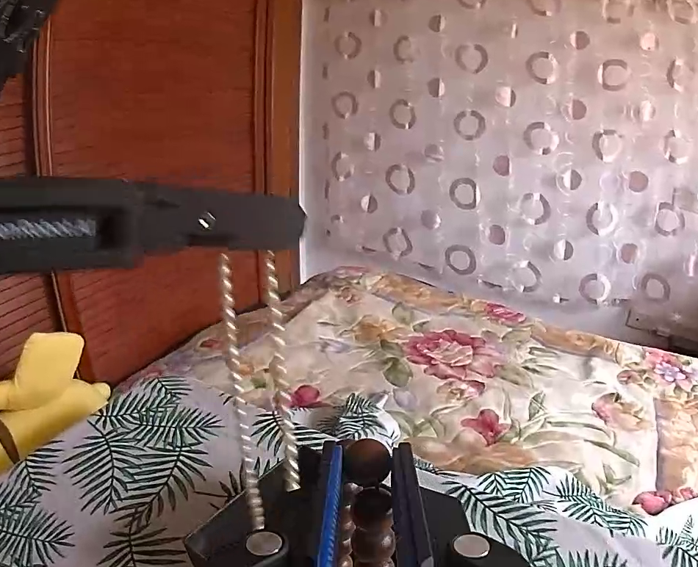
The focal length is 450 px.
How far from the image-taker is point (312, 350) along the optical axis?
1105 mm

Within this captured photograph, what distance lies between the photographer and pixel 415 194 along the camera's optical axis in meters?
2.139

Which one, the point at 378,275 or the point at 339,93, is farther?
the point at 339,93

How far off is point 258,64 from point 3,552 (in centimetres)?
132.0

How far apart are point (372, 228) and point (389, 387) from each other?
1.406 meters

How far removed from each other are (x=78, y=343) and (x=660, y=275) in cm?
205.3

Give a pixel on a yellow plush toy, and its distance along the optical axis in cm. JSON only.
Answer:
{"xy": [24, 402], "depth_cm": 56.7}

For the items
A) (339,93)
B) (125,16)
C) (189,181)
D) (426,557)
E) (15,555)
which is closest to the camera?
(426,557)

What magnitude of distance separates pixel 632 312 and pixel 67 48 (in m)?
2.213

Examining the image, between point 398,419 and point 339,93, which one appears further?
point 339,93

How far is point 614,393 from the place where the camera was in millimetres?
963

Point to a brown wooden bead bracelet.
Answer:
[375,555]

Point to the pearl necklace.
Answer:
(236, 377)

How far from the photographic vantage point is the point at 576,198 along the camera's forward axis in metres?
1.768

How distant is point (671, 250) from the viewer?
1586mm

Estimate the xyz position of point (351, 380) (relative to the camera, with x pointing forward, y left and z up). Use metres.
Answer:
(1.012, -0.005, -0.220)

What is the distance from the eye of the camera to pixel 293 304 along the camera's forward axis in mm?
1348

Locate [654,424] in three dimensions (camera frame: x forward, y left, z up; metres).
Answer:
(0.831, -0.703, -0.301)

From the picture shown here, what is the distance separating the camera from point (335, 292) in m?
1.404

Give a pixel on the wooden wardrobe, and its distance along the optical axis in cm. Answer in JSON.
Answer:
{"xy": [148, 70], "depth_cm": 92.4}

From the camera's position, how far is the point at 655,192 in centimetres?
156.7
